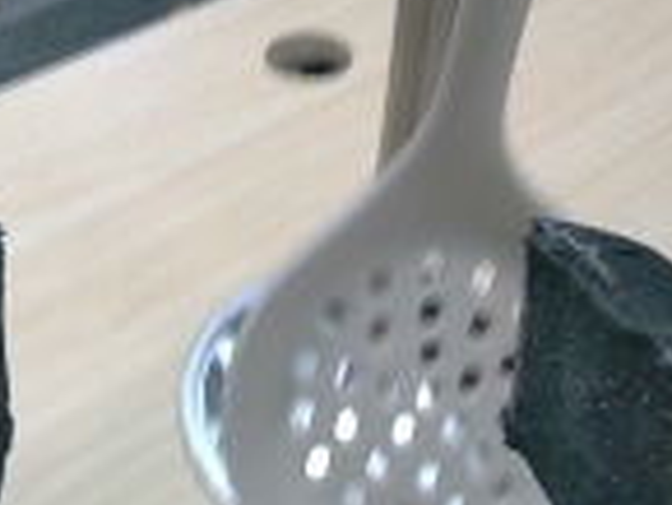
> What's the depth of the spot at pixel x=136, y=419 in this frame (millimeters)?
381 millimeters
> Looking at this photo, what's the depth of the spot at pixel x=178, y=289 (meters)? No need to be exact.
0.43 meters
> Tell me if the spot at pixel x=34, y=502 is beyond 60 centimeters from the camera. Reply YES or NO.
NO
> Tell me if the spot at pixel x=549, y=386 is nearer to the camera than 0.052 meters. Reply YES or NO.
NO
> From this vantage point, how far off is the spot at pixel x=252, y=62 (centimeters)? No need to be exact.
56 centimeters
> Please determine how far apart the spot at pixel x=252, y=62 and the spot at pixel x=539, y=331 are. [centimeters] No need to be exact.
47 centimeters
